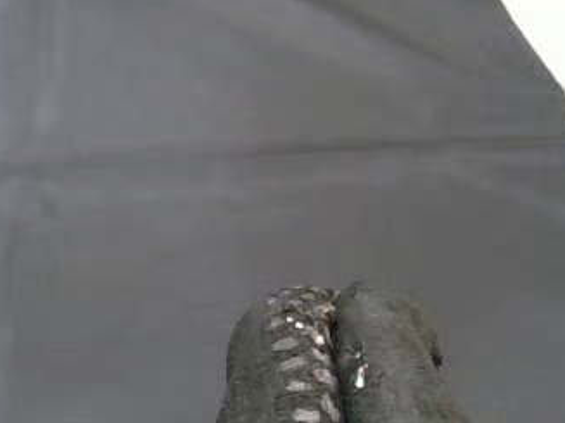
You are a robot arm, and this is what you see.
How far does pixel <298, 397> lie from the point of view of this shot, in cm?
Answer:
Depth: 6.6 cm.
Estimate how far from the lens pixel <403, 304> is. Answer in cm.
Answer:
Depth: 8.5 cm.
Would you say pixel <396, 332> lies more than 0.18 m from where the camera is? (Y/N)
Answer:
N
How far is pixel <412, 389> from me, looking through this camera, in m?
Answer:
0.067 m or so.
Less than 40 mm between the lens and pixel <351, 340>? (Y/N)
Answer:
N
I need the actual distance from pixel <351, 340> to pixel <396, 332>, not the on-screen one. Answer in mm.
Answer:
Roughly 5 mm.
